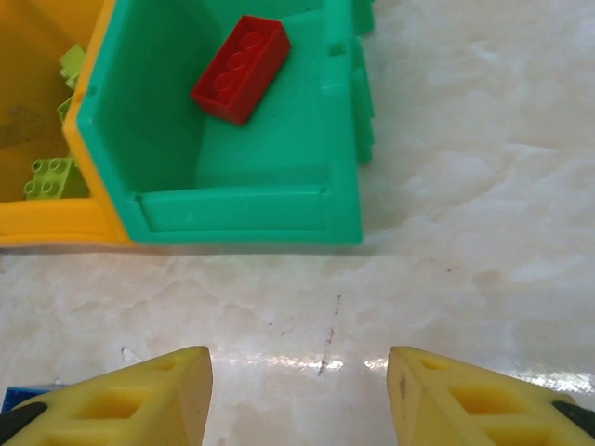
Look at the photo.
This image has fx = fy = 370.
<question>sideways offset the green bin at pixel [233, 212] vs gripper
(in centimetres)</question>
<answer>Left: 2.9 cm</answer>
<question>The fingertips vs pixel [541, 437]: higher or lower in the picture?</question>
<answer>Higher</answer>
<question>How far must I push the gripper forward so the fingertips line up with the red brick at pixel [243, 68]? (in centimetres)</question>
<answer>16.6 cm</answer>
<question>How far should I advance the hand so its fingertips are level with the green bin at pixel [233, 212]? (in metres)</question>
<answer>0.084 m</answer>
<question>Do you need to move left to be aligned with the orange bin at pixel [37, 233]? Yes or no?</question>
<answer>Yes</answer>
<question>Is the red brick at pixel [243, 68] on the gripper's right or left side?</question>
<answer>Left</answer>
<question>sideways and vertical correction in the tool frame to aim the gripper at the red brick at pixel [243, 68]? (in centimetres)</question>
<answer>Left: 3.2 cm / up: 6.3 cm</answer>
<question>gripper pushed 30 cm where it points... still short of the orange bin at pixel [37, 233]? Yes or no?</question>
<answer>No</answer>
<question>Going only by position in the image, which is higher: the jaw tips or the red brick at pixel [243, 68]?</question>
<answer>The red brick at pixel [243, 68]</answer>
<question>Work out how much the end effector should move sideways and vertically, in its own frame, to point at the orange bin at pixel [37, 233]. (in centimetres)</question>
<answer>Left: 15.4 cm / down: 2.5 cm</answer>
